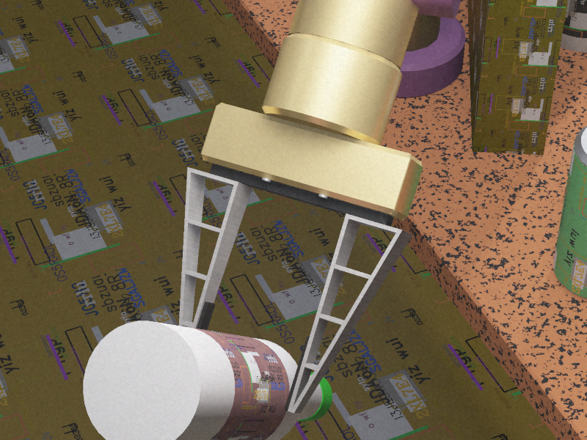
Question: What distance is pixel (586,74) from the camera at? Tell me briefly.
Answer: I'd say 3.9ft.

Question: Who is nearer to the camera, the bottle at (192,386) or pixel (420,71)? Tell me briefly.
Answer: The bottle at (192,386), I think.

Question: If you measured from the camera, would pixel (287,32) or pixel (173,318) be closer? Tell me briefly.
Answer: That's pixel (287,32).

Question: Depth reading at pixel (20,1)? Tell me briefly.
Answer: Pixel (20,1) sits about 9.3ft away.

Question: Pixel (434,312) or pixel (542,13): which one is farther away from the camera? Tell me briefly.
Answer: The more distant is pixel (434,312).

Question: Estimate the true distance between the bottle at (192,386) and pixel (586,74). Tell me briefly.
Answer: Straight line: 2.2ft.

